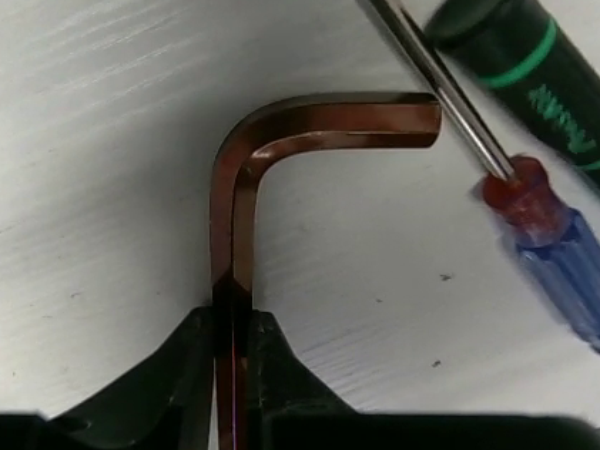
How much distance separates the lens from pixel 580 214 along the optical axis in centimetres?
14.5

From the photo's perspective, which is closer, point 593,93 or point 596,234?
point 593,93

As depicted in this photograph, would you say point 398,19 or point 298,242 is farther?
point 298,242

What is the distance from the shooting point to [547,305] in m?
0.170

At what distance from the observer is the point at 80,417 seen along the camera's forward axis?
7.4cm

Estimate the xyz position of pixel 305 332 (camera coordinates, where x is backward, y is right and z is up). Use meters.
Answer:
(-0.158, 0.001, -0.031)

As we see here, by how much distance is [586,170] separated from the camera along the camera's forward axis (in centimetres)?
13.3

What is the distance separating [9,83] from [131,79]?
0.024 metres

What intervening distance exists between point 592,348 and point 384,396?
6.2cm

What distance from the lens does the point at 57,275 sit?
0.134 m

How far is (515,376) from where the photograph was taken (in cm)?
18.6

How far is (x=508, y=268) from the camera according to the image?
0.158 metres

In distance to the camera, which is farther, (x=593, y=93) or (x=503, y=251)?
(x=503, y=251)

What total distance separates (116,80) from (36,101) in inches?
0.67

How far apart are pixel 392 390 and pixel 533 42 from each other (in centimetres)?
11.2

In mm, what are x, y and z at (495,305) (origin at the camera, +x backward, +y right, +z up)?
(-166, 56, -24)

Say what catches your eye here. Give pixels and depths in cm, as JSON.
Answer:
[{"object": "dark brownish L-shaped hex key", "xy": [234, 207], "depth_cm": 12.8}, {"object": "blue-handled precision screwdriver", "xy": [577, 282], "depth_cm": 14.9}]

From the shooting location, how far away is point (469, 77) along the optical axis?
125mm
